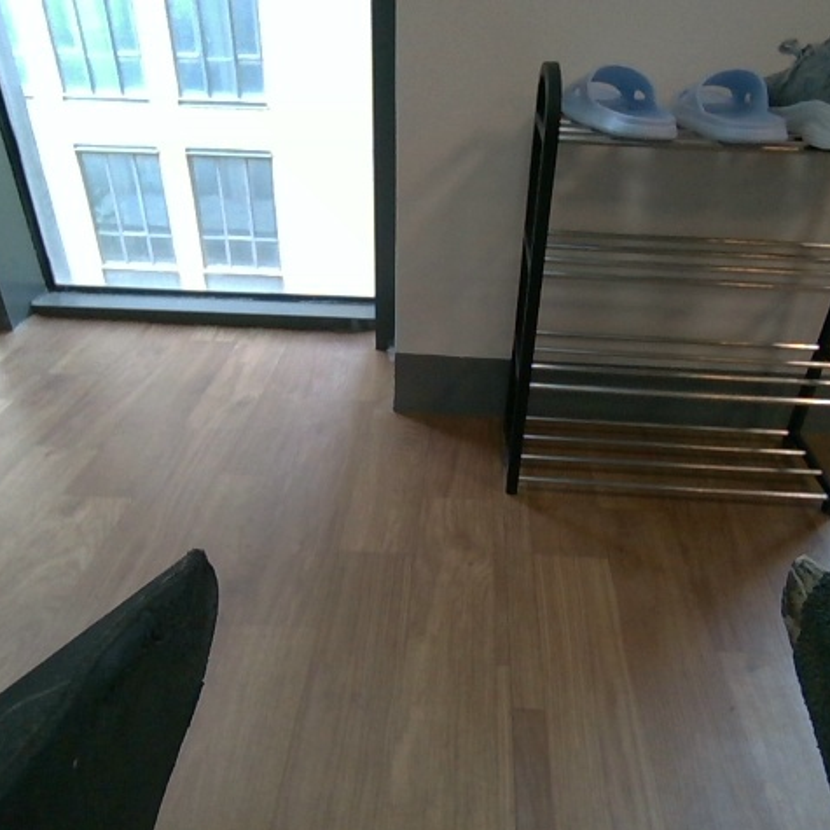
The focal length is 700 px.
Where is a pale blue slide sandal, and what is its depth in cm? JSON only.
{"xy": [612, 100], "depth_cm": 82.5}
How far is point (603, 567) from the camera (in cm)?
91.3
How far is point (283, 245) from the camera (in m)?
1.622
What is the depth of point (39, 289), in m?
1.605
